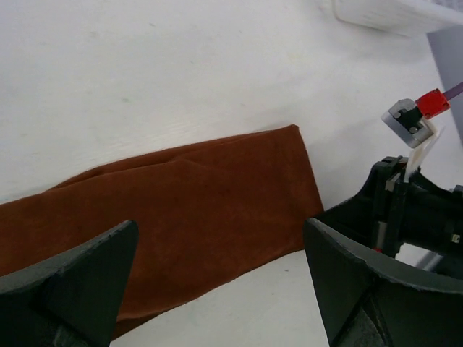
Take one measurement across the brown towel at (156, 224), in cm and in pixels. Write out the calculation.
Actual span ≈ 14.6 cm
Opposite edges: (136, 157), (180, 304)
Apparent span = sqrt((180 - 136)^2 + (304 - 157)^2) = 153 px
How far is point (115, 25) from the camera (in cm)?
27.3
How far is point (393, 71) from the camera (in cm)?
48.6
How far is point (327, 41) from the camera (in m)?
0.413
